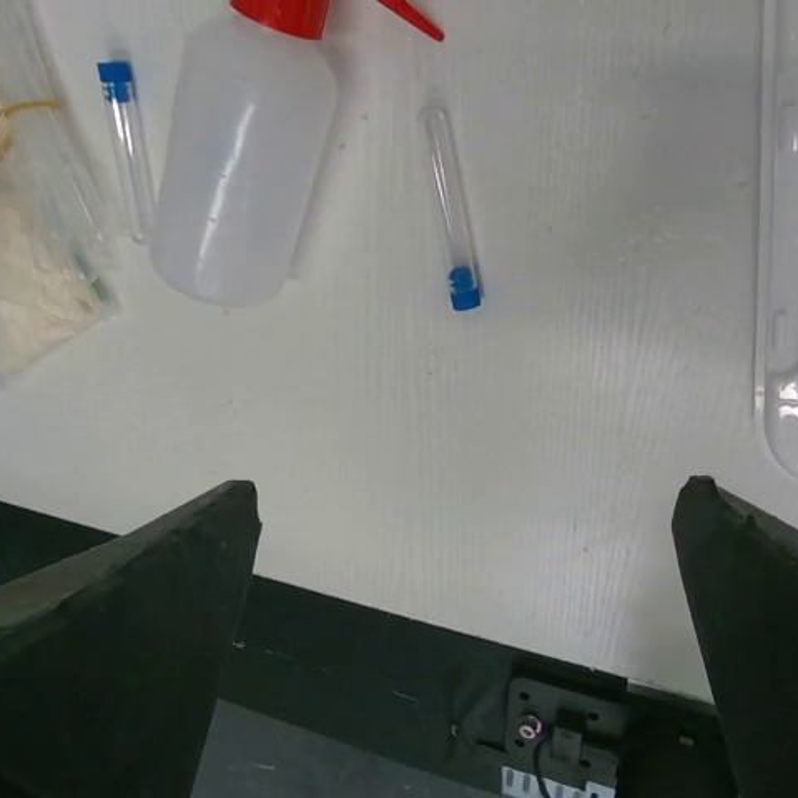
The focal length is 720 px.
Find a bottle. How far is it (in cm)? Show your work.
Location: (258, 92)
Edge pixels: (171, 135), (320, 160)
Apparent span = sqrt((320 - 171)^2 + (160 - 135)^2) = 151 px
Physical span ≈ 5.8 cm
Distance = focal length * physical span / apparent span = 720 * 5.8 / 151 = 27.7 cm
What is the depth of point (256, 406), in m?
0.392
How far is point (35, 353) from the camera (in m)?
0.413
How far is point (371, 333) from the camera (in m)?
0.348
